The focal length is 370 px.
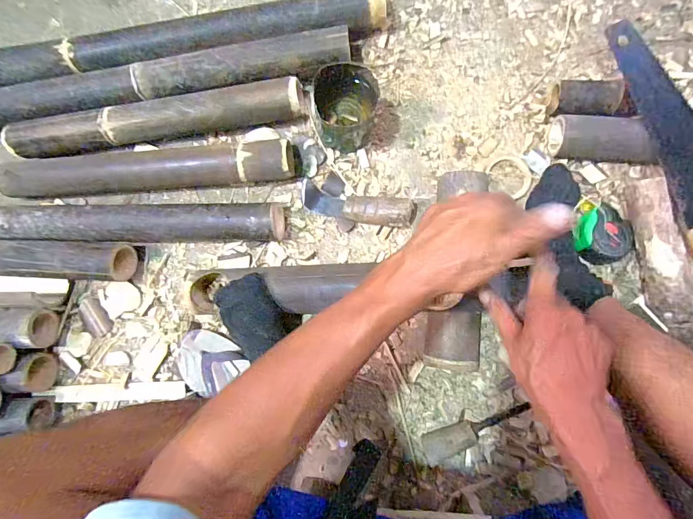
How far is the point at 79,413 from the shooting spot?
656mm

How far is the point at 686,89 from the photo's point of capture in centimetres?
60.5

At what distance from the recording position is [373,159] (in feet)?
2.14

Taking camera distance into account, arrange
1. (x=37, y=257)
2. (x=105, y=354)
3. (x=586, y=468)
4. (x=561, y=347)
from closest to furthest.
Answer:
(x=586, y=468) → (x=561, y=347) → (x=37, y=257) → (x=105, y=354)

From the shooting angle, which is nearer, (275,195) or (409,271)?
(409,271)

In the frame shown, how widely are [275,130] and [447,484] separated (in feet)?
2.15

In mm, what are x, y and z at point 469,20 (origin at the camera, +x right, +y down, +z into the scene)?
(214, -420, 657)

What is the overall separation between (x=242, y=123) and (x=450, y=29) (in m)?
0.40

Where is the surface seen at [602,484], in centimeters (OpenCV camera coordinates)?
(19.5, 17.1, 28.9)

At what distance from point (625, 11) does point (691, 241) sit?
1.312 ft

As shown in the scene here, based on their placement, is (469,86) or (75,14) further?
(75,14)

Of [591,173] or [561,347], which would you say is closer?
[561,347]

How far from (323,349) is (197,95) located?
20.42 inches

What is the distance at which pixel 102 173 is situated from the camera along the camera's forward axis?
2.188ft

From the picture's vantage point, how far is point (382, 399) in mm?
614

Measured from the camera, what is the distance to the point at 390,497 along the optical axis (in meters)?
0.59

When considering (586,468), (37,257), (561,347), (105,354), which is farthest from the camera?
(105,354)

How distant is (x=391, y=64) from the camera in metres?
0.66

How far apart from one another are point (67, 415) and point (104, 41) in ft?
2.17

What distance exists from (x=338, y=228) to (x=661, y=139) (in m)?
0.49

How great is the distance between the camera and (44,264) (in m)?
0.58

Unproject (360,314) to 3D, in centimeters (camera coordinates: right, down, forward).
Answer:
(1.1, 4.6, 31.0)

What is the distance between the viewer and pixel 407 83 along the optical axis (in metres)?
0.66
